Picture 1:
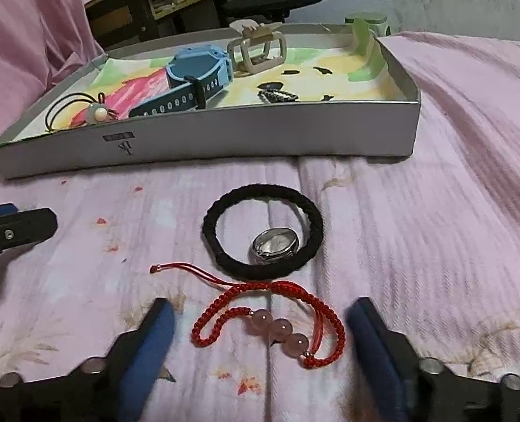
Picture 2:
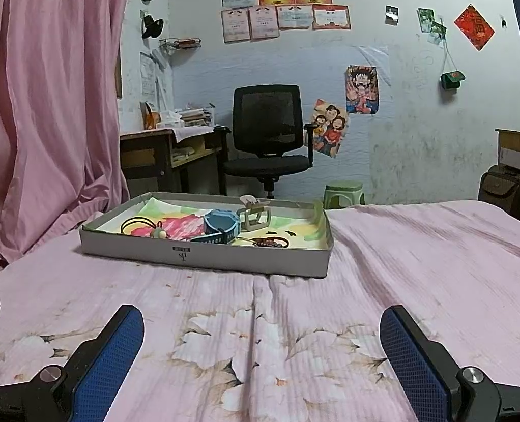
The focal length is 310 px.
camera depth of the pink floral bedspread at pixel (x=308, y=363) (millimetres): 208
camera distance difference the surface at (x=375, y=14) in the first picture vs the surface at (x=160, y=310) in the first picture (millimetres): 1442
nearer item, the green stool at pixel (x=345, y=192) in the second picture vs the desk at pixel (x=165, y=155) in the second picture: desk
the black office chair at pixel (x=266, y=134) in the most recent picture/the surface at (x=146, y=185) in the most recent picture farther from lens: black office chair at pixel (x=266, y=134) in the most recent picture
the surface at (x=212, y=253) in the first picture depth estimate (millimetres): 135
